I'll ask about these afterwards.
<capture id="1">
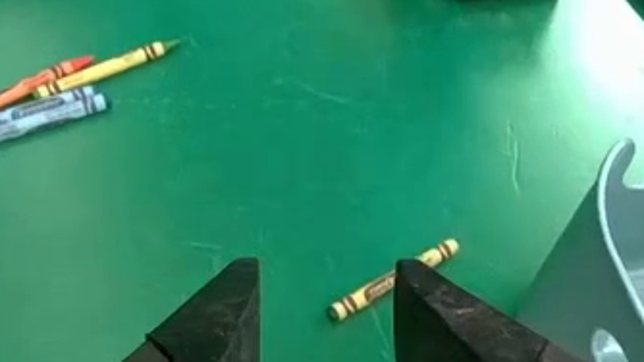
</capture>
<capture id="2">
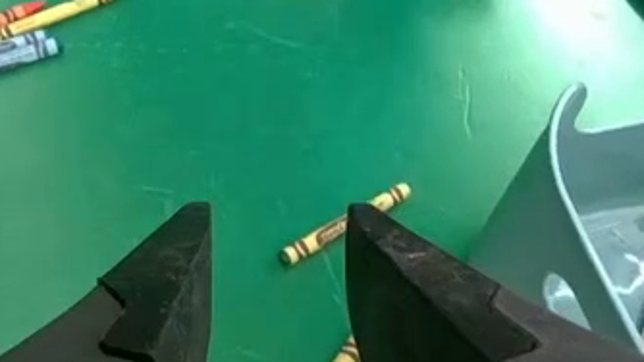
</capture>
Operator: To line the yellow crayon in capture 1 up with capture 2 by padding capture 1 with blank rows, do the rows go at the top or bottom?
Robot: Bottom
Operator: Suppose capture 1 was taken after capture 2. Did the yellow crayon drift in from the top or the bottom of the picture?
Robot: The top
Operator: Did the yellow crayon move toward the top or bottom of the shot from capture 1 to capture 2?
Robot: Top
